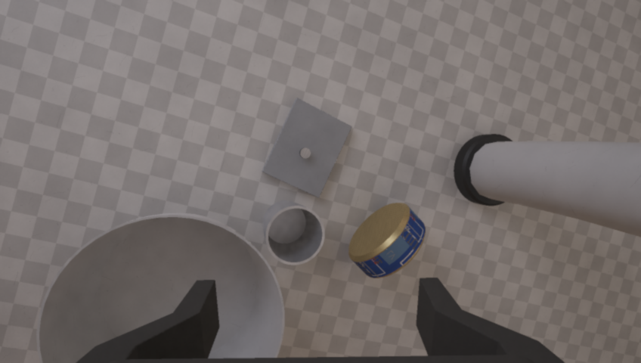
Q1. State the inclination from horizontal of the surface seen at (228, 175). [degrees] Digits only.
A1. 0

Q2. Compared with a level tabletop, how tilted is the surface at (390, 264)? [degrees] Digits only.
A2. 27

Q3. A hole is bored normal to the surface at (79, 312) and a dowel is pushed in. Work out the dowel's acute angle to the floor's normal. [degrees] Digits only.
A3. 80

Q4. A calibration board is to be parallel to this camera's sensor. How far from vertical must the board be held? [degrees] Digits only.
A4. 75

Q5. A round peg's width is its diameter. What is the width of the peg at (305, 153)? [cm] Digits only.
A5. 1.1

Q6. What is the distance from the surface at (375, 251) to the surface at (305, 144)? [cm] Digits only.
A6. 13.9

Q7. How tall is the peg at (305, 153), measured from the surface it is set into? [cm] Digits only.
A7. 0.6

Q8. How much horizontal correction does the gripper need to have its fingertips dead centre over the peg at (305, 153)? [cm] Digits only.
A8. 7.7

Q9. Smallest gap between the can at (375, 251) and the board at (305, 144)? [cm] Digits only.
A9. 6.1

